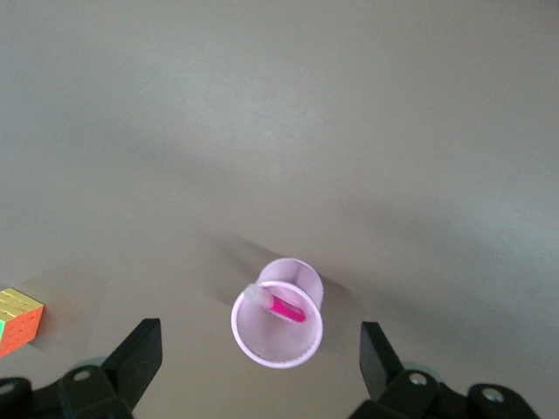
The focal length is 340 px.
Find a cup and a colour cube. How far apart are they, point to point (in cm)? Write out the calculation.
Cup: pixel (278, 336), depth ≈ 38.2 cm
Colour cube: pixel (17, 319), depth ≈ 45.0 cm
Difference across the image ≈ 34.9 cm
Depth difference = 45.0 - 38.2 = 6.8 cm
Straight-line distance = √(difference across the image² + depth difference²) = √(34.9² + 6.8²) = 35.6 cm
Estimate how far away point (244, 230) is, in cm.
41.9
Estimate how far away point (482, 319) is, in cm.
38.5
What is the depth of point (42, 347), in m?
0.496
